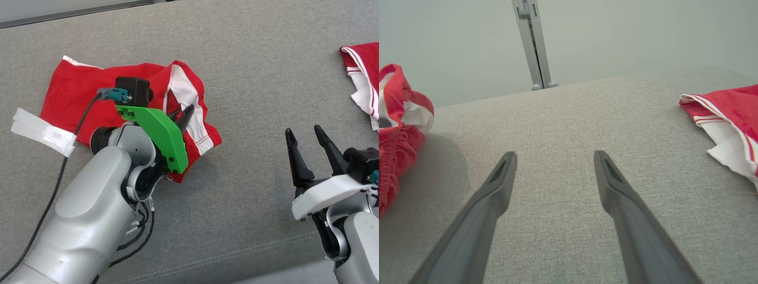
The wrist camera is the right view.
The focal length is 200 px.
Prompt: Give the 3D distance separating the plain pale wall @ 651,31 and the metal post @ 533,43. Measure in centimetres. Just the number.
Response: 40.7

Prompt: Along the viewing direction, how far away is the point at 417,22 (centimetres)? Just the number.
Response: 59.3

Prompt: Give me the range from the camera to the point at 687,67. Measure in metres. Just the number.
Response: 0.437

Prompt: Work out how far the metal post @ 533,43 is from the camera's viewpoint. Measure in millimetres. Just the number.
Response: 686

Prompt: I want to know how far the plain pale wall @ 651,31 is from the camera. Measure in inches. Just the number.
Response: 26.7

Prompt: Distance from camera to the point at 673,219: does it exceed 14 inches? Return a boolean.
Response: False

